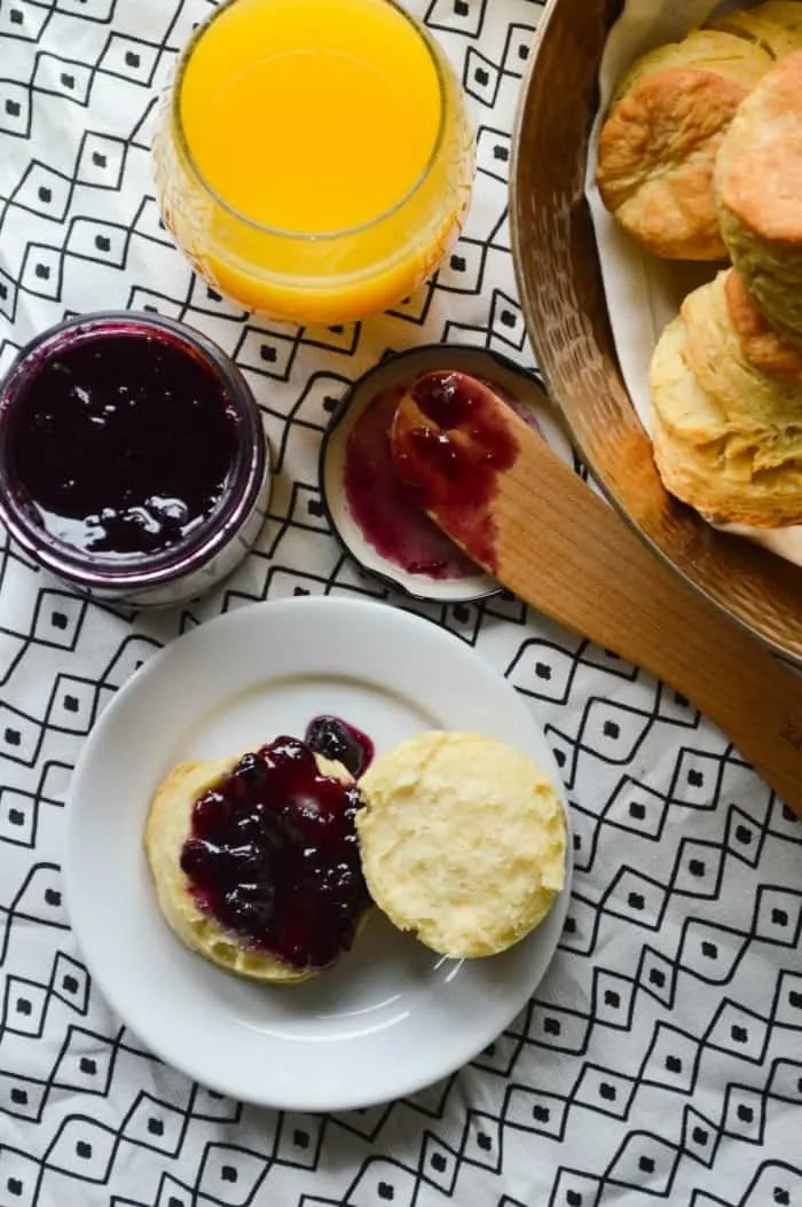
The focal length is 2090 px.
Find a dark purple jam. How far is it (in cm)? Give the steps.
Location: (280, 857)
Edge pixels: (253, 753), (309, 969)
Apparent size = sqrt((309 - 253)^2 + (969 - 753)^2) = 223 px
Actual size: about 7.0 cm
Depth = focal length * actual size / apparent size = 2090 * 7.0 / 223 = 65.6 cm
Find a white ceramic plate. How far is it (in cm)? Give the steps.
Location: (386, 969)
Edge pixels: (267, 606), (311, 1110)
Apparent size = sqrt((311 - 267)^2 + (1110 - 606)^2) = 506 px
Actual size: about 16.4 cm
Depth = focal length * actual size / apparent size = 2090 * 16.4 / 506 = 67.7 cm
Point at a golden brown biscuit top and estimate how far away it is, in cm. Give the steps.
Location: (668, 159)
Edge pixels: (659, 253), (678, 68)
Apparent size = sqrt((678 - 659)^2 + (253 - 68)^2) = 186 px
Actual size: about 5.3 cm
Depth = focal length * actual size / apparent size = 2090 * 5.3 / 186 = 59.6 cm
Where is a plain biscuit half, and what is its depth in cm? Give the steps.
Location: (462, 843)
Edge pixels: (414, 738), (508, 947)
Apparent size = sqrt((508 - 414)^2 + (947 - 738)^2) = 229 px
Actual size: about 7.1 cm
Depth = focal length * actual size / apparent size = 2090 * 7.1 / 229 = 64.8 cm
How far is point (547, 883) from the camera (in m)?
0.647
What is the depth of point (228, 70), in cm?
63.3
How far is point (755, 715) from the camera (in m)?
0.685
